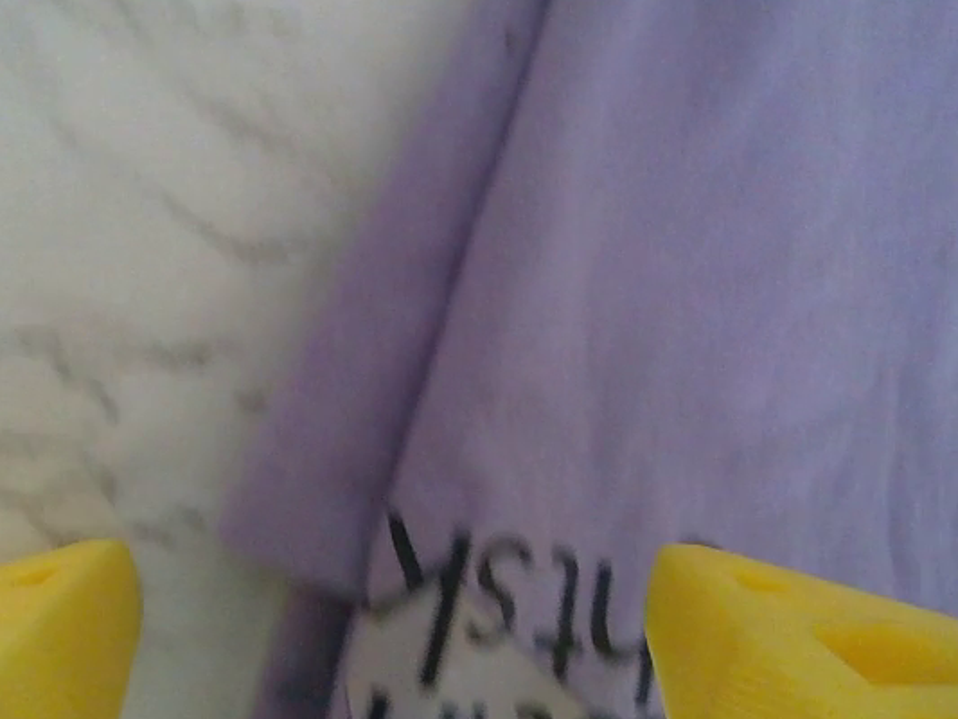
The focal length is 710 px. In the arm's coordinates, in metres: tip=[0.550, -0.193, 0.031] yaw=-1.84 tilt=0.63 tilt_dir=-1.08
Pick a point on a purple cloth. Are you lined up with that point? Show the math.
Purple cloth: at (649, 315)
Spot straight below the gripper: (392, 581)
Error right in the picture ≈ 0.053 m
Error up in the picture ≈ 0.035 m
Picture right, in the arm's axes = (cos(yaw), sin(yaw)) = (cos(-1.84), sin(-1.84)) = (-0.266, -0.964)
Picture up, in the arm's axes = (-sin(yaw), cos(yaw)) = (0.964, -0.266)
Move = error right × picture right + error up × picture up = 0.053 × (-0.266, -0.964) + 0.035 × (0.964, -0.266) = (0.020, -0.060) m
New position = tip + move = (0.550, -0.193) + (0.020, -0.060) = (0.570, -0.253) m
Distance to move = √(0.020² + (-0.060)²) = 0.063 m
Lined up (within 0.02 m)? 0.063 ≥ 0.02, so no
